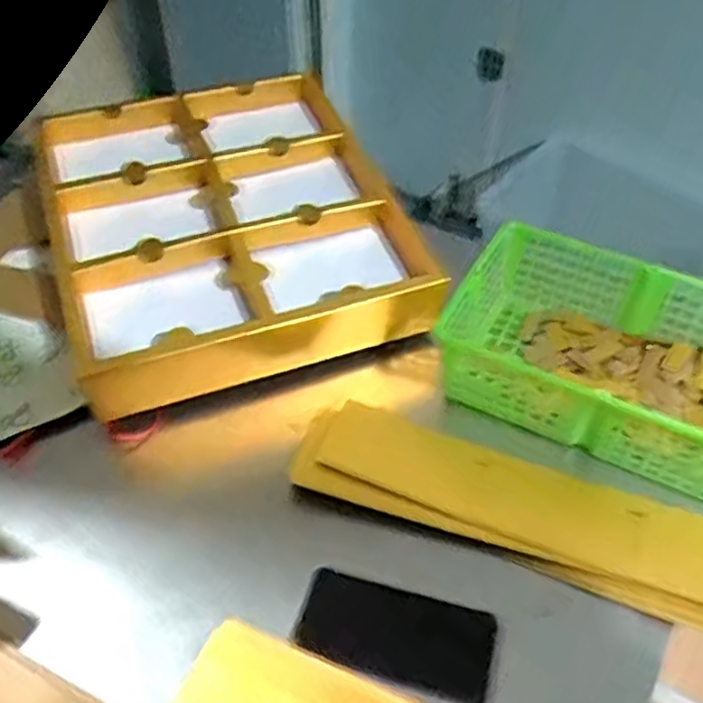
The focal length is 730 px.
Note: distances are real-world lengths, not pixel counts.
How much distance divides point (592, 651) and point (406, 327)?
0.390 meters

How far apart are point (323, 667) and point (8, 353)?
500mm

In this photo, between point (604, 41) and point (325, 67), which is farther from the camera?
point (325, 67)

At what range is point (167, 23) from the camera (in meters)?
2.102

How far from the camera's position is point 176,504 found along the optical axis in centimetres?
71.8

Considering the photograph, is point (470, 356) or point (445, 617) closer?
point (445, 617)

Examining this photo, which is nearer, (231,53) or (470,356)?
(470,356)

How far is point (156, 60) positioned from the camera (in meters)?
2.218

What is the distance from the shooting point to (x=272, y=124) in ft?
3.287

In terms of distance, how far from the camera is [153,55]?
7.226 feet

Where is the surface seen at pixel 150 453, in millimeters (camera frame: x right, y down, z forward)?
(-204, 103, 736)

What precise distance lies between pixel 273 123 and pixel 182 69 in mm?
1384

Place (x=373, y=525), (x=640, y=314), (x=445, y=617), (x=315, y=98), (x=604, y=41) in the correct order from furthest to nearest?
1. (x=604, y=41)
2. (x=315, y=98)
3. (x=640, y=314)
4. (x=373, y=525)
5. (x=445, y=617)

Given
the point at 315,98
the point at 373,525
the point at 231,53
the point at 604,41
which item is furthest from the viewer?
the point at 231,53

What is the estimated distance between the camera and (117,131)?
3.138 ft

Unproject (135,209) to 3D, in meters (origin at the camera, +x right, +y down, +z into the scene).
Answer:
(-0.262, -0.173, 0.879)

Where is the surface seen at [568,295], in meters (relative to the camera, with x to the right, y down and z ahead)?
(0.248, -0.064, 0.827)

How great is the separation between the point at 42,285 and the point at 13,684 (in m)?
0.499

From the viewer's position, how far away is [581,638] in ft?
1.991

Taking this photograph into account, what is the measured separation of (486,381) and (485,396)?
0.064 ft

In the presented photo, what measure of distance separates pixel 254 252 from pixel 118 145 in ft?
1.004

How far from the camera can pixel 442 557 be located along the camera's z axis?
0.650 m

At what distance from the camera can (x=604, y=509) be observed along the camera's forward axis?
26.09 inches
